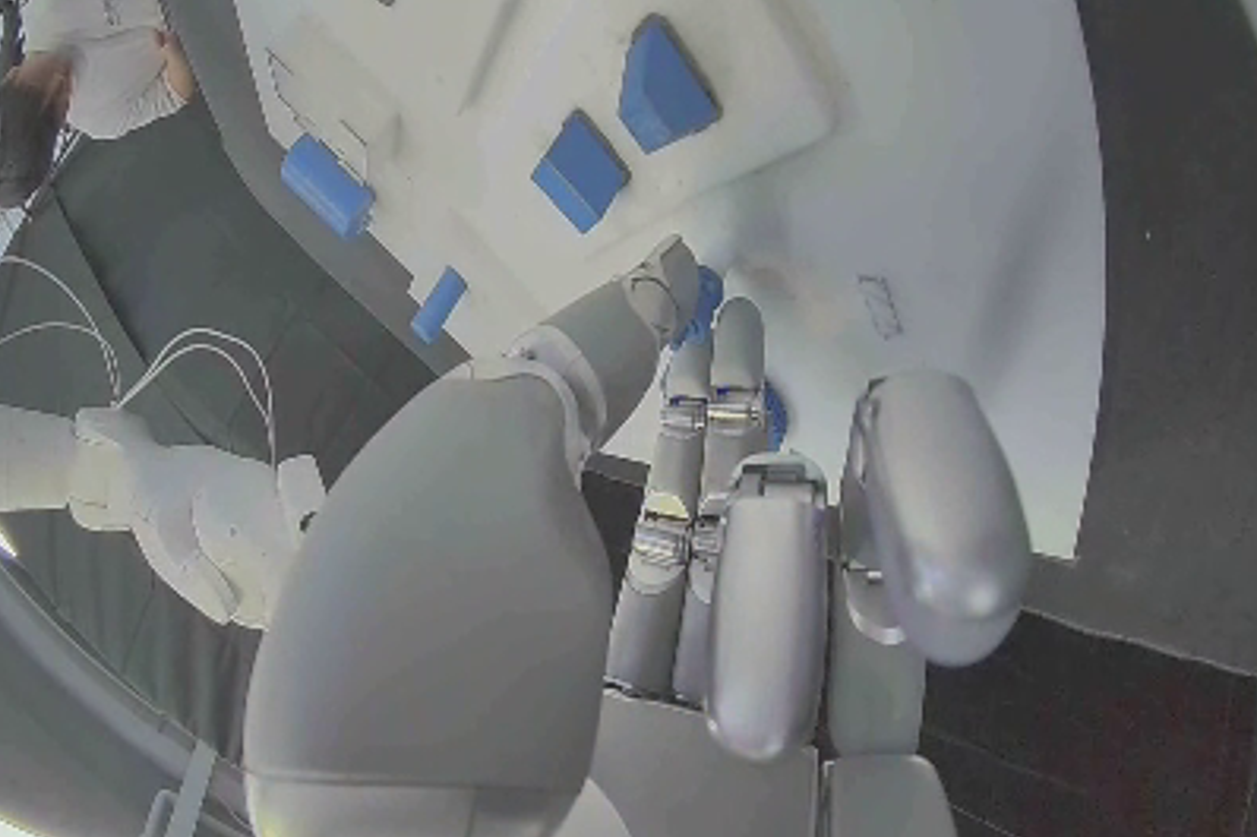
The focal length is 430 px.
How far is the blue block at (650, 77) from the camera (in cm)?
8.0
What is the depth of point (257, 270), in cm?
108.9
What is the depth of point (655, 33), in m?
0.07
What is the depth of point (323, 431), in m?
1.12
